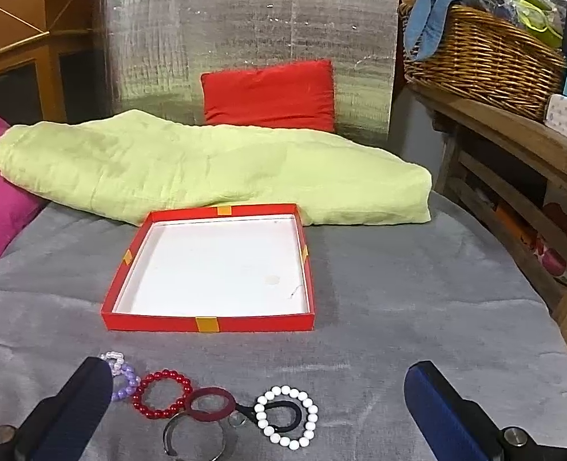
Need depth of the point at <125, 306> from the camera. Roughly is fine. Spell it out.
Four hundred twenty-nine millimetres
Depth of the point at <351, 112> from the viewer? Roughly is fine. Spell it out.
One thousand one hundred seven millimetres
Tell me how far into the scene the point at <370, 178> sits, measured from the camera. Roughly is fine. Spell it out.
Six hundred twenty-nine millimetres
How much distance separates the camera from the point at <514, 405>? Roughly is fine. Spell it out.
Three hundred eleven millimetres
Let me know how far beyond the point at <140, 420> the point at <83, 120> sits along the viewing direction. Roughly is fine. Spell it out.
Seven hundred fifty-two millimetres
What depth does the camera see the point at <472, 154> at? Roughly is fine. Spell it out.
One thousand fifty-nine millimetres
